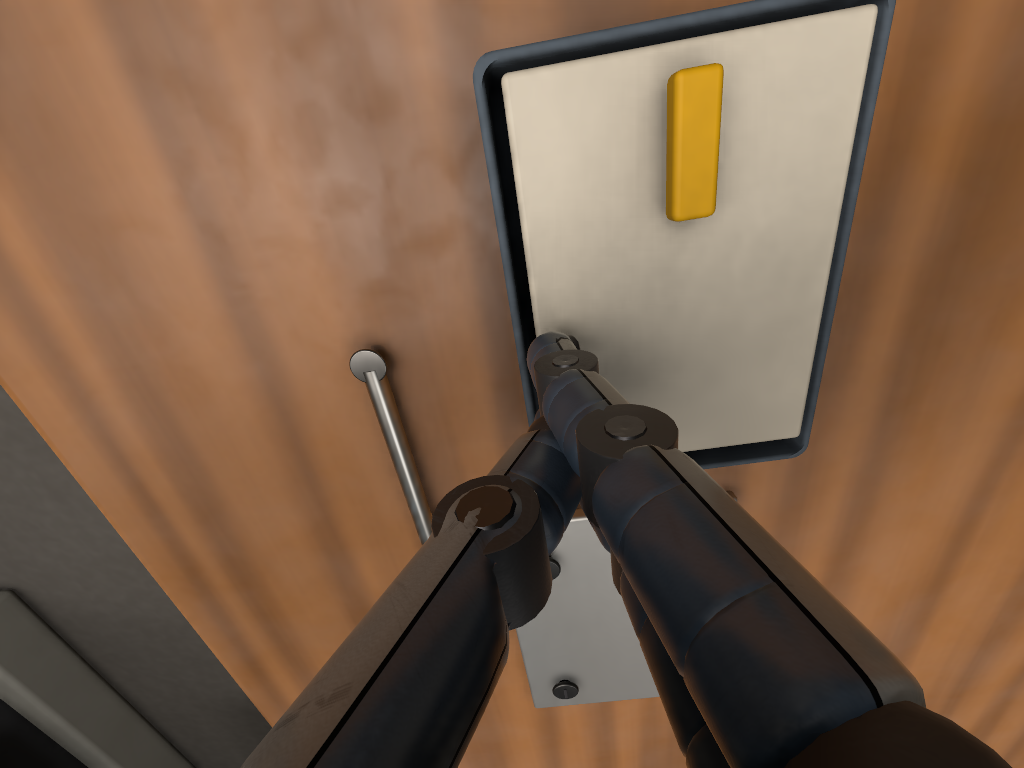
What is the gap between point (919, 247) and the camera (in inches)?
6.57

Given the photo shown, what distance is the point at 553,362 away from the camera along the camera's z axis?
10.4cm

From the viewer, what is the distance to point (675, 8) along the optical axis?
133 mm

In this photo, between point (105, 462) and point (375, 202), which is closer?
point (375, 202)

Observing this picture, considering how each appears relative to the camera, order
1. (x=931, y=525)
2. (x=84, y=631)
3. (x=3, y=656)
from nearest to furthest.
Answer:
(x=931, y=525) → (x=3, y=656) → (x=84, y=631)

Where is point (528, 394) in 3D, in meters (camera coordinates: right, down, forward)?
(0.006, 0.004, 0.156)

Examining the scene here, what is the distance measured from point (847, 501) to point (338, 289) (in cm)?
27.9

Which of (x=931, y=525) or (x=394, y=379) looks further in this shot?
(x=931, y=525)

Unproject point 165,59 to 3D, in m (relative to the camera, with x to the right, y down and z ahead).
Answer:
(-0.114, -0.107, 0.138)

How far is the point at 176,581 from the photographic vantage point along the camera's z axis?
0.821ft

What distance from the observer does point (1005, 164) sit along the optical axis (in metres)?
0.154

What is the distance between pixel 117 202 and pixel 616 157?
18.2cm

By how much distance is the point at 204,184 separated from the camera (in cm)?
15.4

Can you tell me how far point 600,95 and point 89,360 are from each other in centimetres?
23.4

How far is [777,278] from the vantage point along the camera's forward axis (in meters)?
0.132

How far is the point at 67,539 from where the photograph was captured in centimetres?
138.9

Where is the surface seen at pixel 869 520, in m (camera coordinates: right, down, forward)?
(0.200, 0.076, 0.233)

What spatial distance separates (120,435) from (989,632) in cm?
53.5

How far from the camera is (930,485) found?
0.222 m

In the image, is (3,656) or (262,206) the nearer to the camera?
(262,206)

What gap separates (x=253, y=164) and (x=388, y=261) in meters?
0.056

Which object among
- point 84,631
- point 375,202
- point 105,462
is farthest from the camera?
point 84,631

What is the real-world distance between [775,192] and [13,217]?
269 mm
